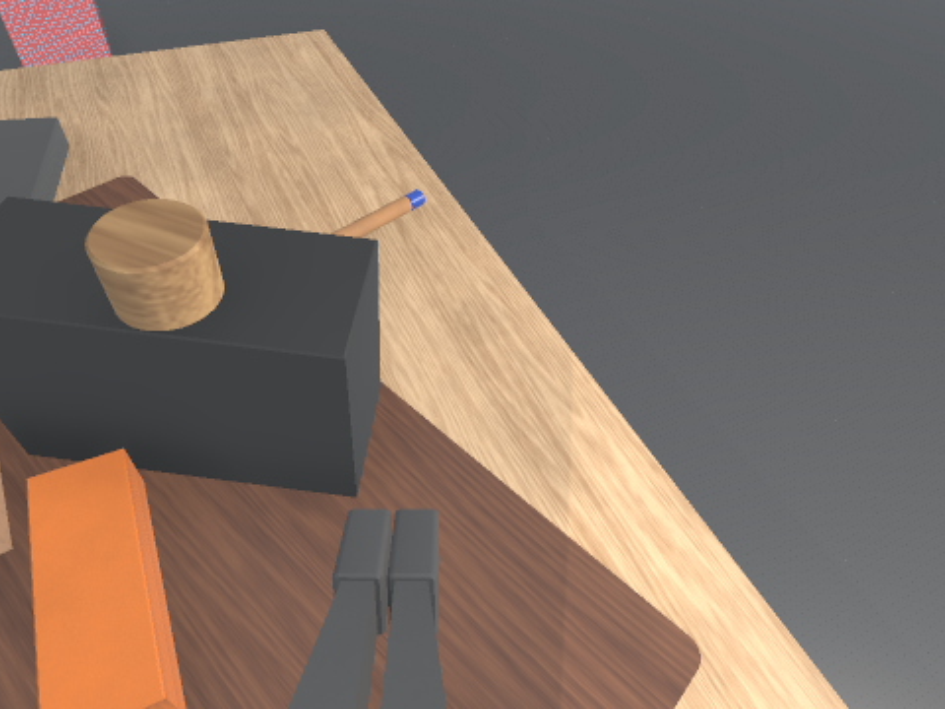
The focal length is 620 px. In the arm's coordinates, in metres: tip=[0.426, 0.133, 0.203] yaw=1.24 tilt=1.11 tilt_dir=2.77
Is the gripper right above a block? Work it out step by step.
Block: at (99, 591)
Spot straight below the gripper: (391, 707)
Error right in the picture ≈ -0.102 m
Error up in the picture ≈ 0.027 m
Picture right, in the arm's axes = (cos(yaw), sin(yaw)) = (cos(1.24), sin(1.24)) = (0.325, 0.946)
Picture up, in the arm's axes = (-sin(yaw), cos(yaw)) = (-0.946, 0.325)
Move = error right · picture right + error up · picture up = -0.102 · (0.325, 0.946) + 0.027 · (-0.946, 0.325) = (-0.059, -0.088) m
New position = tip + move = (0.426, 0.133) + (-0.059, -0.088) = (0.367, 0.045) m
Length of the move = √((-0.059)² + (-0.088)²) = 0.106 m
Lined up (within 0.02 m)? 0.106 ≥ 0.02, so no
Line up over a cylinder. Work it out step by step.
Cylinder: at (156, 264)
Spot straight below the gripper: (391, 707)
Error right in the picture ≈ -0.075 m
Error up in the picture ≈ 0.090 m
Picture right, in the arm's axes = (cos(yaw), sin(yaw)) = (cos(1.24), sin(1.24)) = (0.325, 0.946)
Picture up, in the arm's axes = (-sin(yaw), cos(yaw)) = (-0.946, 0.325)
Move = error right · picture right + error up · picture up = -0.075 · (0.325, 0.946) + 0.090 · (-0.946, 0.325) = (-0.110, -0.042) m
New position = tip + move = (0.426, 0.133) + (-0.110, -0.042) = (0.316, 0.091) m
Length of the move = √((-0.110)² + (-0.042)²) = 0.118 m
Lined up to begin with (within 0.02 m)? 0.118 ≥ 0.02, so no
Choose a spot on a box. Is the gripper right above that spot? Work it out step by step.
Box: at (176, 386)
Spot straight below the gripper: (391, 707)
Error right in the picture ≈ -0.083 m
Error up in the picture ≈ 0.087 m
Picture right, in the arm's axes = (cos(yaw), sin(yaw)) = (cos(1.24), sin(1.24)) = (0.325, 0.946)
Picture up, in the arm's axes = (-sin(yaw), cos(yaw)) = (-0.946, 0.325)
Move = error right · picture right + error up · picture up = -0.083 · (0.325, 0.946) + 0.087 · (-0.946, 0.325) = (-0.109, -0.050) m
New position = tip + move = (0.426, 0.133) + (-0.109, -0.050) = (0.317, 0.083) m
Length of the move = √((-0.109)² + (-0.050)²) = 0.120 m
Lined up (within 0.02 m)? 0.120 ≥ 0.02, so no
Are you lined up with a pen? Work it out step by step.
Pen: at (382, 215)
Spot straight below the gripper: (391, 707)
Error right in the picture ≈ -0.021 m
Error up in the picture ≈ 0.271 m
Picture right, in the arm's axes = (cos(yaw), sin(yaw)) = (cos(1.24), sin(1.24)) = (0.325, 0.946)
Picture up, in the arm's axes = (-sin(yaw), cos(yaw)) = (-0.946, 0.325)
Move = error right · picture right + error up · picture up = -0.021 · (0.325, 0.946) + 0.271 · (-0.946, 0.325) = (-0.263, 0.068) m
New position = tip + move = (0.426, 0.133) + (-0.263, 0.068) = (0.163, 0.201) m
Length of the move = √((-0.263)² + 0.068²) = 0.272 m
Lined up (within 0.02 m)? 0.272 ≥ 0.02, so no
